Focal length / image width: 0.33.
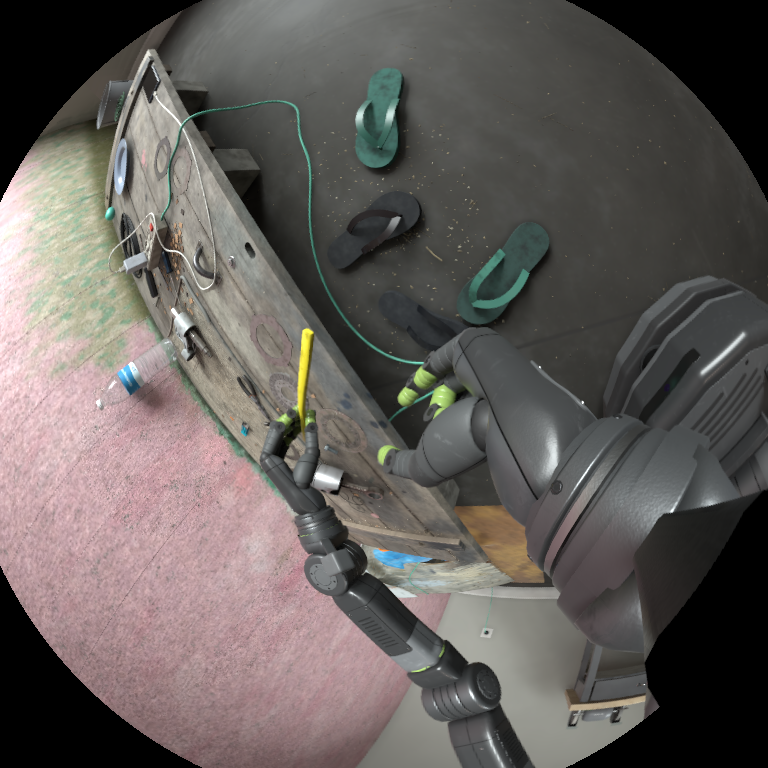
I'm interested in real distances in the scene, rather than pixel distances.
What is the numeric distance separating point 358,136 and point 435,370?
0.489 meters

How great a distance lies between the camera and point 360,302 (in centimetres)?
56.7

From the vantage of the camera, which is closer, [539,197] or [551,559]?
[551,559]

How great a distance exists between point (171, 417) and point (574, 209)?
3.781 ft

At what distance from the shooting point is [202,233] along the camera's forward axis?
318 millimetres

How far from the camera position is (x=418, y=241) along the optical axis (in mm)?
433

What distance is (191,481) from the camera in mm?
634

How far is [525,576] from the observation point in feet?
3.868

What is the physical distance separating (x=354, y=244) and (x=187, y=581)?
1115 millimetres

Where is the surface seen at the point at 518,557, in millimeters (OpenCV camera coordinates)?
(725, 935, 1024)

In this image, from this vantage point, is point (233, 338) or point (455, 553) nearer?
point (233, 338)

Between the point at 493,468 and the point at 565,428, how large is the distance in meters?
0.029

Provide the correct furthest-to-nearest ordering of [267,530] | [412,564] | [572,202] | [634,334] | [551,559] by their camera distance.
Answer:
[412,564]
[267,530]
[634,334]
[572,202]
[551,559]

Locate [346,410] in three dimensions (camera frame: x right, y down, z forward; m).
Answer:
(-0.062, 0.044, 0.421)

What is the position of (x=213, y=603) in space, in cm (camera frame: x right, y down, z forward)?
(-59.9, 77.1, 51.5)

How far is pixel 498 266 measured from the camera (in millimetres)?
389

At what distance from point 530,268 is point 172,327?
35.17 inches

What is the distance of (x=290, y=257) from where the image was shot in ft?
1.846

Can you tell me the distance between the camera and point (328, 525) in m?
0.288

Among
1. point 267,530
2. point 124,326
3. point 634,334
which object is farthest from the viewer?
point 267,530

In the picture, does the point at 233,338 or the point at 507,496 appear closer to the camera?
the point at 507,496

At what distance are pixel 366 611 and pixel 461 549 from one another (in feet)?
1.428

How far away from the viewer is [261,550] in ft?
2.443
